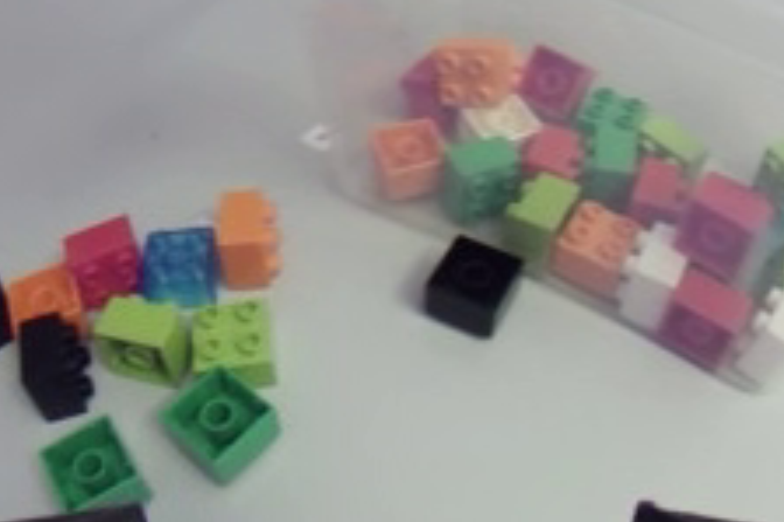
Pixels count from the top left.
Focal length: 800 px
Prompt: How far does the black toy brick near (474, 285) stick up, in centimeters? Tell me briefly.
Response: It stands 2.0 cm high.

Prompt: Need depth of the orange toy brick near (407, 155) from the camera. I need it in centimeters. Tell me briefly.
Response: I'd estimate 34.0 cm.

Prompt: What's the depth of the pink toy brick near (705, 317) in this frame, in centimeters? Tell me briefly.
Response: Roughly 30.3 cm.

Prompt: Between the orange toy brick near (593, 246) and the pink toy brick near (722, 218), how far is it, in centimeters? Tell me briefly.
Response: I get 6.4 cm.

